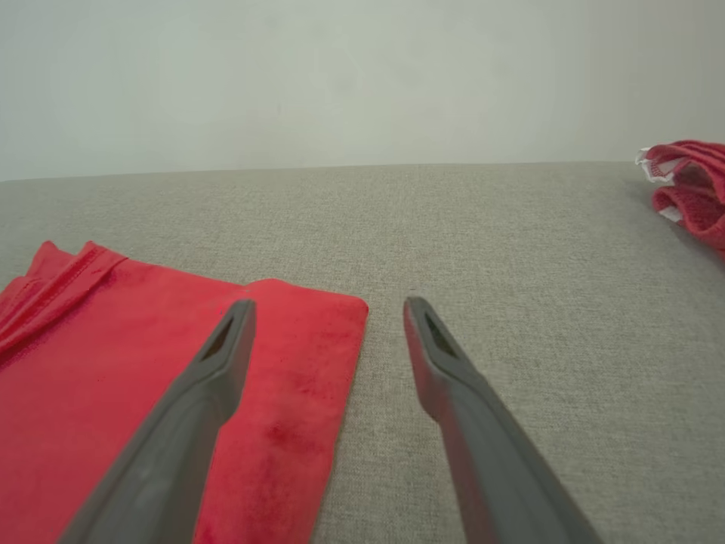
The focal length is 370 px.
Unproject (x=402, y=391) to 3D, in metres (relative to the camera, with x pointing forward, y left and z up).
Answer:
(0.175, -0.019, -0.057)

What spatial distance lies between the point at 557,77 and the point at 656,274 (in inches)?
14.78

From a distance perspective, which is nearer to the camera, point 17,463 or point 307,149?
point 17,463

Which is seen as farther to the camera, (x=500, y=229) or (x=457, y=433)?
(x=500, y=229)

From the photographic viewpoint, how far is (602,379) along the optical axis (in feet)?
0.584

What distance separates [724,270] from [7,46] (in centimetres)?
88.5

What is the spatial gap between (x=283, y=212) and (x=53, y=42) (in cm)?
52.4

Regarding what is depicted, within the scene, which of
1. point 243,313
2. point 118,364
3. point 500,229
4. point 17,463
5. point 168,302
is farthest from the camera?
point 500,229

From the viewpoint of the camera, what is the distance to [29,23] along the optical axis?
512 millimetres

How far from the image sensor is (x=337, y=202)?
328mm

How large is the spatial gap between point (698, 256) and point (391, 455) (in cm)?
24.6

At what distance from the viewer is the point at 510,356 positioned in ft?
0.620

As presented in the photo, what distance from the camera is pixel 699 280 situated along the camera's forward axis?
23.0 centimetres

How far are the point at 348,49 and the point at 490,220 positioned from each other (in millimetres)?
353

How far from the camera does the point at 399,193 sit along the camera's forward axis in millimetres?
337

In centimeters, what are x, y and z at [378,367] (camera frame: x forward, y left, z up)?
(18.6, -0.8, -4.8)

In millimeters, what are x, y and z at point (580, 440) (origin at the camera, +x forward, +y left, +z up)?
(156, -93, -72)

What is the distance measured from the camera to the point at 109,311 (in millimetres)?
194

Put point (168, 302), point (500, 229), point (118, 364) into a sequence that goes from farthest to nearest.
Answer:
point (500, 229) → point (168, 302) → point (118, 364)

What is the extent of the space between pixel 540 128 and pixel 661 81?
150mm

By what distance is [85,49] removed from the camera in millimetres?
529

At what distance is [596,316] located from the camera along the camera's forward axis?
0.687 ft

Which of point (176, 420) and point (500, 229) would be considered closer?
point (176, 420)
